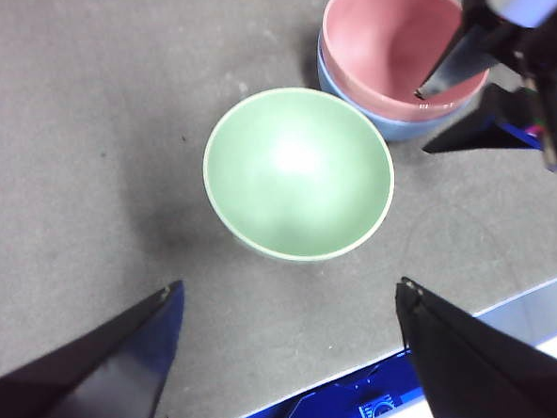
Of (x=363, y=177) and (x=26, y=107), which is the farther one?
(x=26, y=107)

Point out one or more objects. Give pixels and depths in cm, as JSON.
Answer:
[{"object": "green bowl", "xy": [299, 172], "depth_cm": 39.7}, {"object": "red bowl", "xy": [384, 38], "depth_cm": 43.2}, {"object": "blue bowl", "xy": [388, 124], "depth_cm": 35.9}]

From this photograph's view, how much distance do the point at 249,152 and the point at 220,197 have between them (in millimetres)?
67

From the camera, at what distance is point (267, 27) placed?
47.3cm

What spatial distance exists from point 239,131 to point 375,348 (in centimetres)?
21.6

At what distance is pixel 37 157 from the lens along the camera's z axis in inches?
15.63

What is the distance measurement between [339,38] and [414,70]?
0.089m

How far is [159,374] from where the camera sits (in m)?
0.113

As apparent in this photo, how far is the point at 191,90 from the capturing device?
436 millimetres

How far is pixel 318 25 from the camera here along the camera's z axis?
1.576ft

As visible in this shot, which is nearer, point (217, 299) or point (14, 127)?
point (217, 299)

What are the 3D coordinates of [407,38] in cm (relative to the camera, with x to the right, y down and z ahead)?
(13.0, -17.2, 42.6)

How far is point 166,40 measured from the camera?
456 millimetres

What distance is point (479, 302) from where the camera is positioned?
1.239ft

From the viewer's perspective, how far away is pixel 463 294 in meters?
0.380

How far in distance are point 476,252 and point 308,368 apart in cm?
18.9

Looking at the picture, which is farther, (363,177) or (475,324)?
(363,177)

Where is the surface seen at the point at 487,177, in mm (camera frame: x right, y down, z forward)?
(210, -32, 425)
